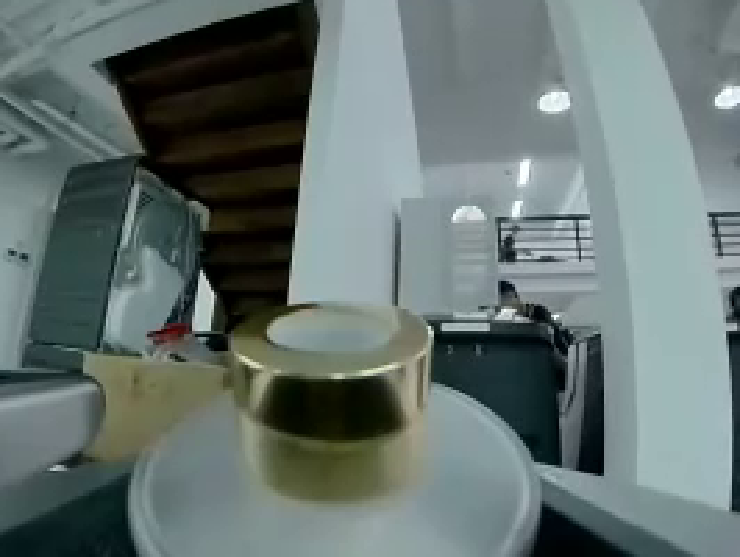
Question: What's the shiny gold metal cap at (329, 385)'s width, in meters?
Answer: About 0.027 m.

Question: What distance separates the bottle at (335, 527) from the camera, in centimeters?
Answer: About 5.5 cm.

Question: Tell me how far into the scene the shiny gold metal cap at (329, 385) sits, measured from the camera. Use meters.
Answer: About 0.054 m.

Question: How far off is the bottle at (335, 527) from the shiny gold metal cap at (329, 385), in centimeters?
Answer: About 2.2 cm.

